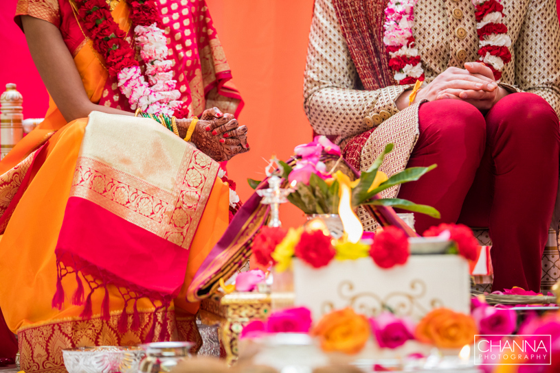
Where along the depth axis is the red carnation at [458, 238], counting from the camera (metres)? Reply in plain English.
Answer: The camera sees the red carnation at [458, 238] at a depth of 1.48 metres.
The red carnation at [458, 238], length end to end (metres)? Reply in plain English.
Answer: Taking its longest dimension, the red carnation at [458, 238] measures about 0.08 metres.
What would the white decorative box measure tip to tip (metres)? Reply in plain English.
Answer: The real-world length of the white decorative box comes to approximately 0.29 metres.
